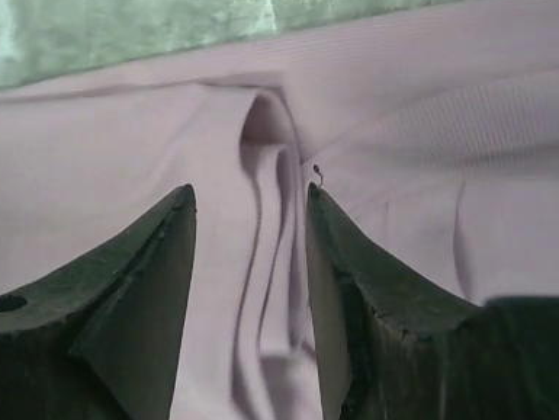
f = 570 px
Tell me how much farther the gripper must advance to line up with the pink cloth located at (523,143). I need it in inches. Leave out the unit.
1.7
Is the pink cloth leftwards compared to the claw? Answer yes or no.
No
